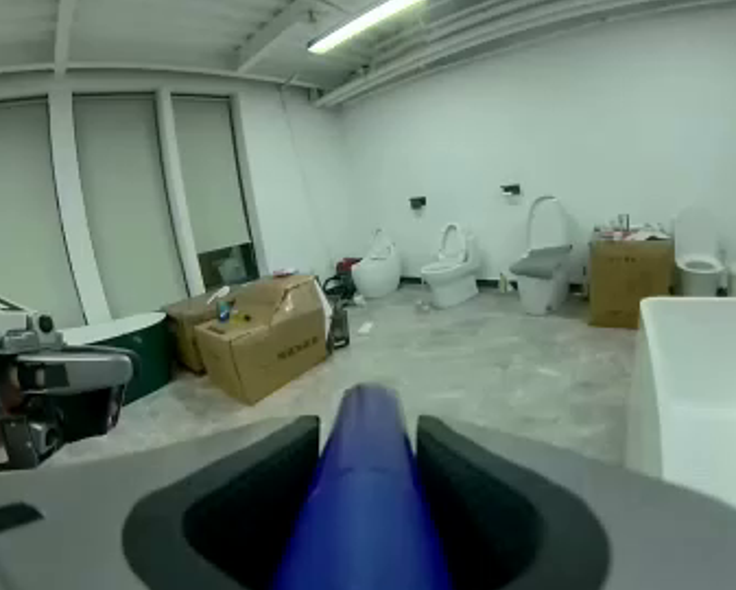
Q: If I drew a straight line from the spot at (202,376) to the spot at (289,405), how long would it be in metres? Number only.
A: 1.00
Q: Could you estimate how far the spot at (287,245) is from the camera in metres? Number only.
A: 3.95
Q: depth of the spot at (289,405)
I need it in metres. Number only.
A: 2.08
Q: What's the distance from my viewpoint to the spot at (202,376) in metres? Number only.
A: 2.57
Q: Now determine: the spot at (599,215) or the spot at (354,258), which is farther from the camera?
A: spot at (354,258)
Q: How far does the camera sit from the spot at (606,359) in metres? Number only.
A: 1.88
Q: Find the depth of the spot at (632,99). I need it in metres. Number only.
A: 2.14
